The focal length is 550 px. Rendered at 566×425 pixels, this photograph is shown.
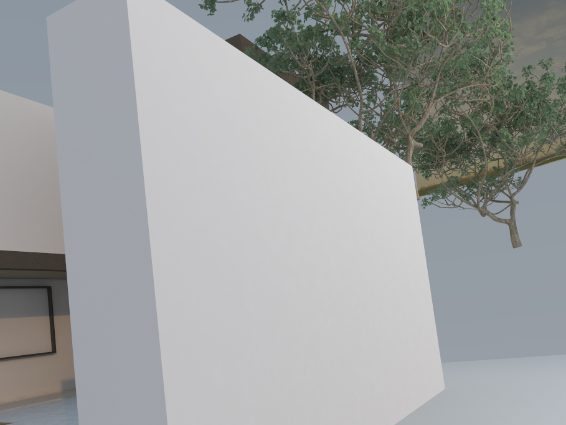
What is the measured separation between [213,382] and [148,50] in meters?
1.43

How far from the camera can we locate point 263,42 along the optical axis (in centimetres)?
853

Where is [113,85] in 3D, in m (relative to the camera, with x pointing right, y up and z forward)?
(-0.70, 0.52, 2.32)

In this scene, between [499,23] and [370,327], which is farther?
[499,23]

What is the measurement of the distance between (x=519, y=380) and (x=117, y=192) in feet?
30.6

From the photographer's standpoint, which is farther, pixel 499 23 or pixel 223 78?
pixel 499 23

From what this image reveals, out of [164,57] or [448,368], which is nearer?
[164,57]

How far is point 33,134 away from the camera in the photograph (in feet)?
36.3

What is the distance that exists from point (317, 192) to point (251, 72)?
0.90 m

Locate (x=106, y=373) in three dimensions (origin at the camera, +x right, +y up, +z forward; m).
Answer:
(-0.72, -0.65, 2.17)

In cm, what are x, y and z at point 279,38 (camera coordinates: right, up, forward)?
(-5, 229, 756)

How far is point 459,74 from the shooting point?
12160 millimetres

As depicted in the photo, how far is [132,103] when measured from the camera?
2.25 metres

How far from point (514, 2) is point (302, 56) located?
1384 cm

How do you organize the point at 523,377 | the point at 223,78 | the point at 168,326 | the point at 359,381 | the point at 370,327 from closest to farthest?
1. the point at 168,326
2. the point at 223,78
3. the point at 359,381
4. the point at 370,327
5. the point at 523,377

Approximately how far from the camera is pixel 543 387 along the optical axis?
8539 millimetres

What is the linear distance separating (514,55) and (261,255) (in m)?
18.5

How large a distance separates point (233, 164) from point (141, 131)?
25.7 inches

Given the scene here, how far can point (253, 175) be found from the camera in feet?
9.65

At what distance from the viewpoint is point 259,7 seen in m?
7.06

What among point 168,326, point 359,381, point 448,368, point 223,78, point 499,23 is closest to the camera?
point 168,326

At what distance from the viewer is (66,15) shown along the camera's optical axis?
2500mm

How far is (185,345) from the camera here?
2.18 m
